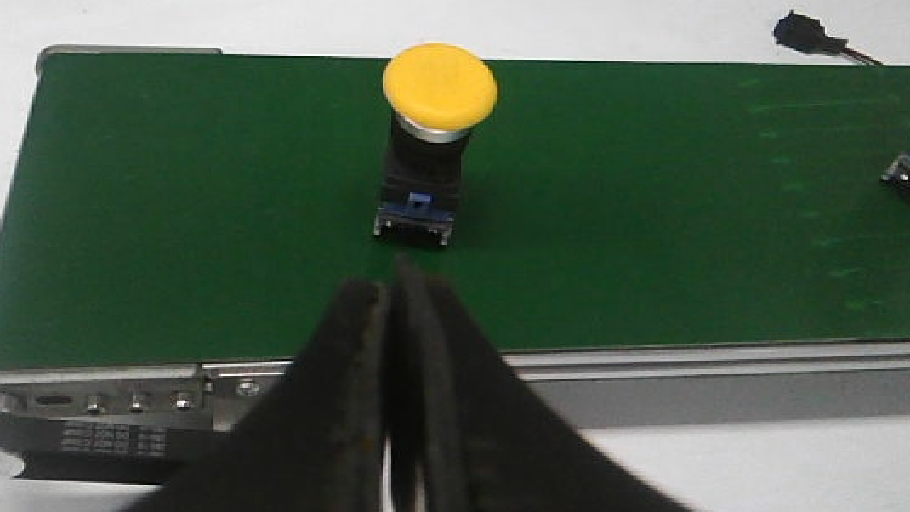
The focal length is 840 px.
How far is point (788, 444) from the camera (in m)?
0.362
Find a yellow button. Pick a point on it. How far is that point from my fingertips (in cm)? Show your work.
Where the fingertips would meet: pixel (386, 382), depth ≈ 11.6 cm
Yellow button: pixel (439, 85), depth ≈ 28.2 cm
Forward = object depth − fingertip depth = 28.2 − 11.6 = 16.6 cm
Right of the fingertips ≈ 1.7 cm
Down from the fingertips ≈ -5.3 cm
Total distance = √(forward² + right² + down²) = √(16.6² + 1.7² + (-5.3)²) = 17.5 cm
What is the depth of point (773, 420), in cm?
36.8
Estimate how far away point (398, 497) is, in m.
0.114
